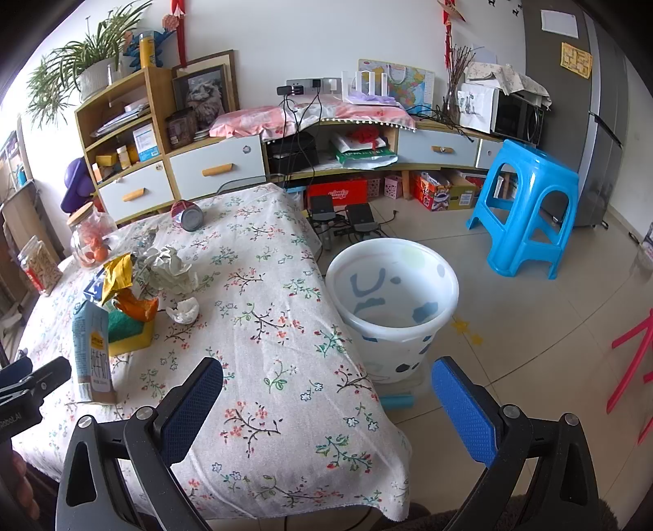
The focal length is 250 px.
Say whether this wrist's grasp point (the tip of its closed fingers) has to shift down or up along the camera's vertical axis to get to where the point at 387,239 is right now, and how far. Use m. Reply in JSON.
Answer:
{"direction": "up", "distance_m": 0.114}

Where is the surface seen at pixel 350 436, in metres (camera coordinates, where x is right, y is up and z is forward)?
(0.019, -0.123, 0.183)

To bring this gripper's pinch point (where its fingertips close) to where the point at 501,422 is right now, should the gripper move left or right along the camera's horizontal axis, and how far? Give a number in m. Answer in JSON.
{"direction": "right", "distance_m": 0.054}

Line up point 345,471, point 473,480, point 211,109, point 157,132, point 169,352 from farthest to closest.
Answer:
point 211,109, point 157,132, point 473,480, point 169,352, point 345,471

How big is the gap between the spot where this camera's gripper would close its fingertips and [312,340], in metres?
0.13

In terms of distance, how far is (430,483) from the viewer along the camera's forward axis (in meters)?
0.36

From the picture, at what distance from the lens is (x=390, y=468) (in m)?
0.17

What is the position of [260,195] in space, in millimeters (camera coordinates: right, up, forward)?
(-149, 204, 519)

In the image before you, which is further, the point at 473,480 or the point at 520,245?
the point at 520,245

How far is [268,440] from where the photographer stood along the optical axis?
180 mm

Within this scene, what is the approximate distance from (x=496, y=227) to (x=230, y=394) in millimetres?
957

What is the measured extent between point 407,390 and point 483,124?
128.0 centimetres

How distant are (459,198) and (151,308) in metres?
1.27

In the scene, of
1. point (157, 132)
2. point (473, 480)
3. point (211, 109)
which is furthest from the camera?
point (211, 109)

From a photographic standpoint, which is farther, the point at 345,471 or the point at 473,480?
the point at 473,480

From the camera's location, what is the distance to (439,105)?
1.01m

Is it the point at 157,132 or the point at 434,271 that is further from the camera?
the point at 157,132

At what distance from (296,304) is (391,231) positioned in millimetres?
774

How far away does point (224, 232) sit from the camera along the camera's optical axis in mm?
422

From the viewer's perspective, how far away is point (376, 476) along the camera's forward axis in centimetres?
17.4

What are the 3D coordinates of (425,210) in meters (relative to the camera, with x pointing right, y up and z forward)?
(0.464, 0.363, 1.091)

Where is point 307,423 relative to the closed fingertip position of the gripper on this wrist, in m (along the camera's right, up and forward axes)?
(-0.018, -0.079, 0.063)

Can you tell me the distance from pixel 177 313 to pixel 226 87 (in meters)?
1.09

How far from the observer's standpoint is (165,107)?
0.65 m

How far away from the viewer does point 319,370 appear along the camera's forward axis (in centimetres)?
23.0

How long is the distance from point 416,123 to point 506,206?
0.58 metres

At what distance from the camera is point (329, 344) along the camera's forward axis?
9.93 inches
